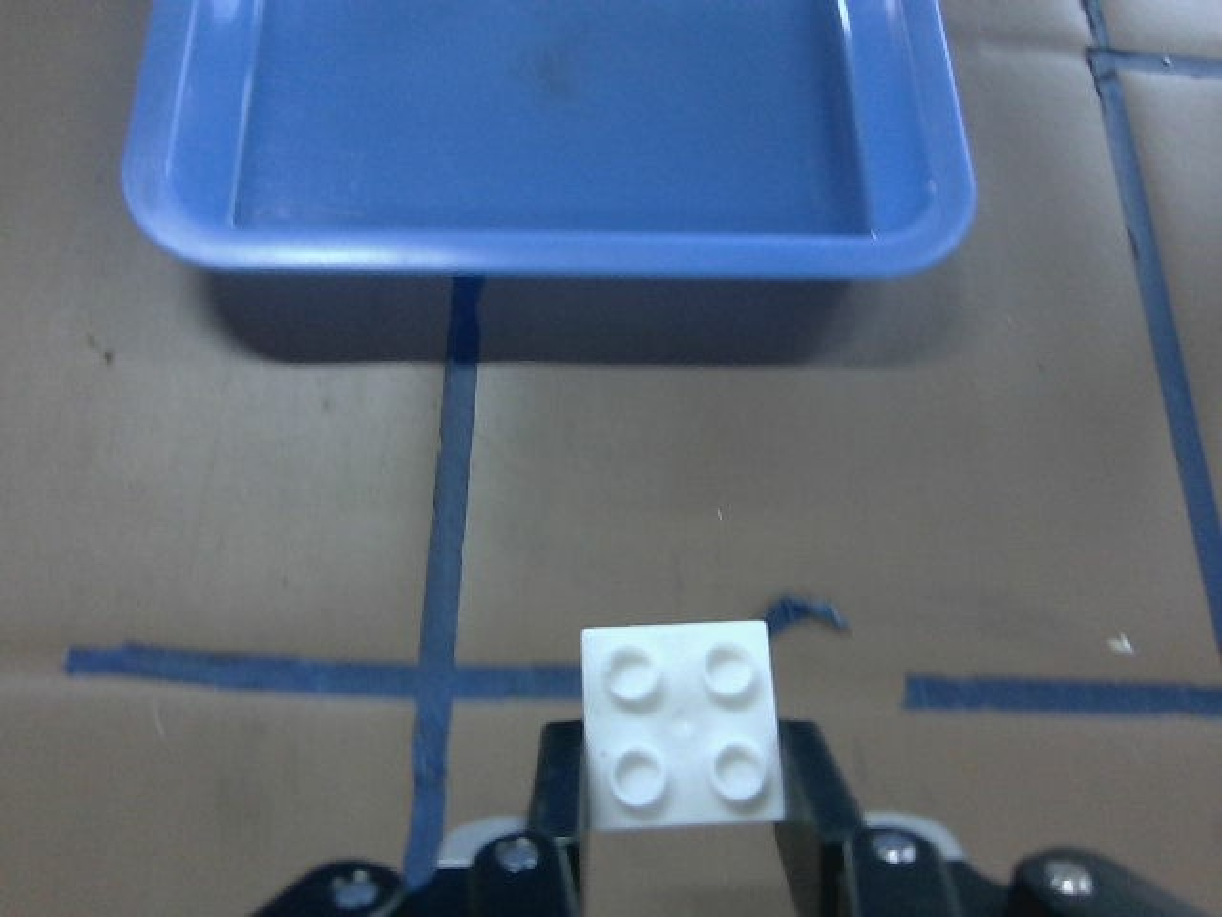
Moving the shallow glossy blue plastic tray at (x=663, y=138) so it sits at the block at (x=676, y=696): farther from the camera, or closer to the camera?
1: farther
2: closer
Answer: 2
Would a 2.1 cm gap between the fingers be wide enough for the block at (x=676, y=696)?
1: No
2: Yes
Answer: 1
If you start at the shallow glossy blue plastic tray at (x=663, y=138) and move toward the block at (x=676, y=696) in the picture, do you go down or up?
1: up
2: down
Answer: 2
